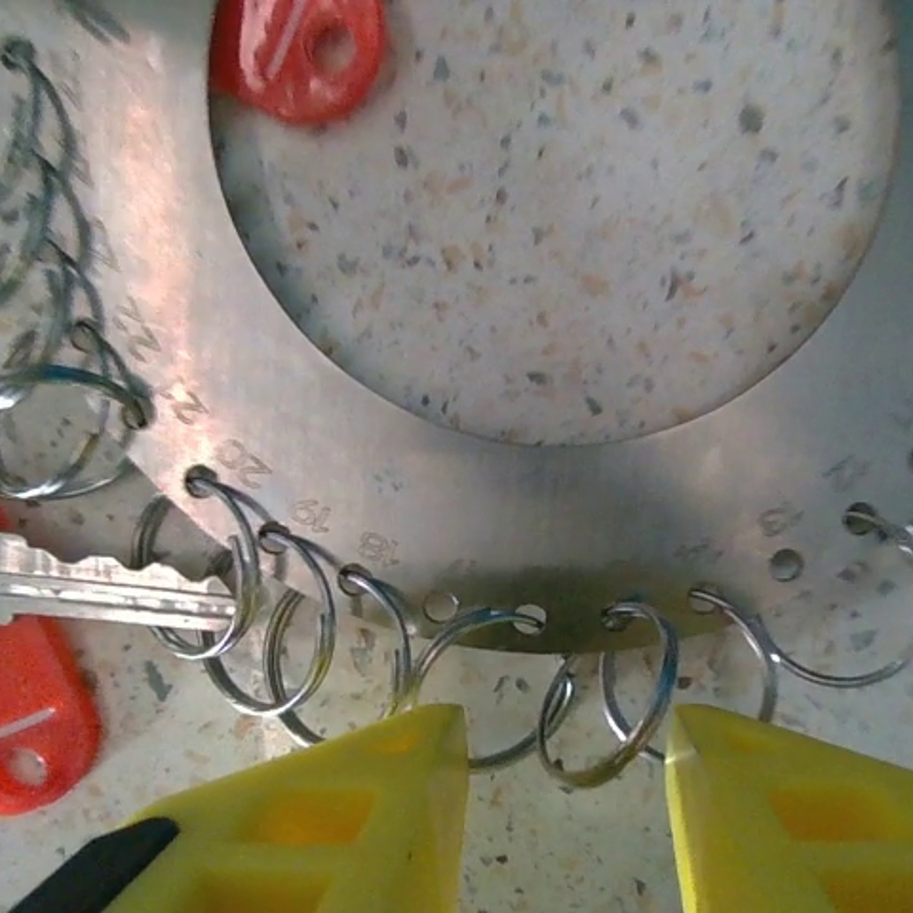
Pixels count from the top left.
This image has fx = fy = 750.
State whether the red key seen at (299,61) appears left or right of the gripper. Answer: Left
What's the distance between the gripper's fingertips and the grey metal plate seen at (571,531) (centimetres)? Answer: 2.6 centimeters
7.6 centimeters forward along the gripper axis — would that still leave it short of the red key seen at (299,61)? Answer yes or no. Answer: No
